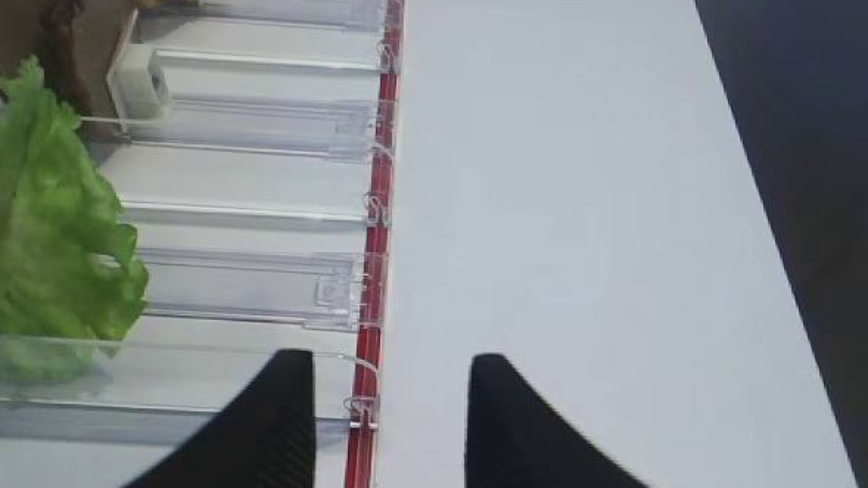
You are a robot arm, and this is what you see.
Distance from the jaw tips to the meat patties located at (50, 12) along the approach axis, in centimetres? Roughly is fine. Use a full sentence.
Along the gripper's pointing direction, the meat patties located at (50, 12) lies ahead of the fingertips by 23 centimetres.
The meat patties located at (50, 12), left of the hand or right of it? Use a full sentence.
To bring the tool in line with the meat patties located at (50, 12), nudge it left.
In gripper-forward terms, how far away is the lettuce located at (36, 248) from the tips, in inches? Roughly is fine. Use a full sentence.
Ignoring sideways offset, the lettuce located at (36, 248) is ahead of the fingertips along the gripper's axis by 6 inches.
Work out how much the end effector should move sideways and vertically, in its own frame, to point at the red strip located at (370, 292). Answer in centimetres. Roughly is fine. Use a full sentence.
The sideways and vertical offset from the gripper's axis to the red strip located at (370, 292) is 1 centimetre to the left and 8 centimetres down.
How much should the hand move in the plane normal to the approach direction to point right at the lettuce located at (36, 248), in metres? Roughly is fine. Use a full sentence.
Aligning the claw with the lettuce located at (36, 248) in gripper coordinates takes 0.14 metres to the left and 0.04 metres down.
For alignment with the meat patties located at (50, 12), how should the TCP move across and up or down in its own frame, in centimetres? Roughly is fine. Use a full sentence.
The in-plane displacement from the gripper axis to the meat patties located at (50, 12) amounts to 15 centimetres to the left and 4 centimetres up.
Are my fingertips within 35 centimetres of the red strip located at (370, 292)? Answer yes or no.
yes
